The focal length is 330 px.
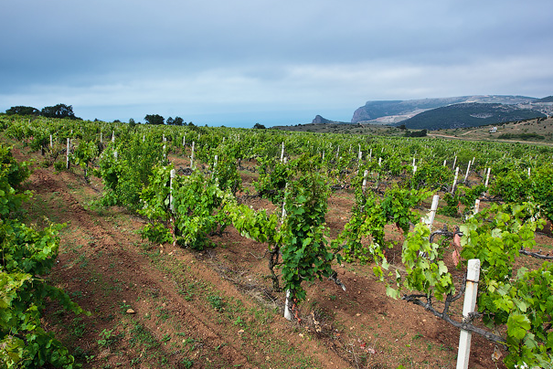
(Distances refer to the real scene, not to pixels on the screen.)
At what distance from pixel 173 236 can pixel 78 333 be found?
3.44 m

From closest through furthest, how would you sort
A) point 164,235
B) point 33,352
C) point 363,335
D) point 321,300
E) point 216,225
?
point 33,352 < point 363,335 < point 321,300 < point 164,235 < point 216,225

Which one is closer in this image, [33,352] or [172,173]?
[33,352]

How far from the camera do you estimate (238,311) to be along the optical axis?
5.36 meters

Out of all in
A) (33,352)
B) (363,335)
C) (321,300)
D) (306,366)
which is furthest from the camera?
(321,300)

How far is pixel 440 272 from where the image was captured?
11.7 ft

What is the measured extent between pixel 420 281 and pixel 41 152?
2431cm

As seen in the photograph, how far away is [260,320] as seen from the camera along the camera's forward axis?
17.0ft

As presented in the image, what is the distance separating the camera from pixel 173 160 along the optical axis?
22.4m

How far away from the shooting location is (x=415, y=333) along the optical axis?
5.11 metres

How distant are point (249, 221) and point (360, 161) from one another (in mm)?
14010

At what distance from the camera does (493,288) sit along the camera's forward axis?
3225 mm

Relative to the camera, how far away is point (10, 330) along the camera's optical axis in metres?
2.91

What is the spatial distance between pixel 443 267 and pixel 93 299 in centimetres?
528

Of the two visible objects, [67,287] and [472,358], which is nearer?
[472,358]

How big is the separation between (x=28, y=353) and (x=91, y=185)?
1217cm

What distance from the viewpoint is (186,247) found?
785cm

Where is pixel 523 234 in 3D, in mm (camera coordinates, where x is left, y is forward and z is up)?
(-2879, 3838, -599)

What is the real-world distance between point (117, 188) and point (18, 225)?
612cm

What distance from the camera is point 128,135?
86.3 ft

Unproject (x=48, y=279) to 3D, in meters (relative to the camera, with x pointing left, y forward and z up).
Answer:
(4.10, 5.78, -1.74)

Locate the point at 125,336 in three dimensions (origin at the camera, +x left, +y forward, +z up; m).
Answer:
(2.15, 4.53, -2.18)

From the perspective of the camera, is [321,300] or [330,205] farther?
[330,205]
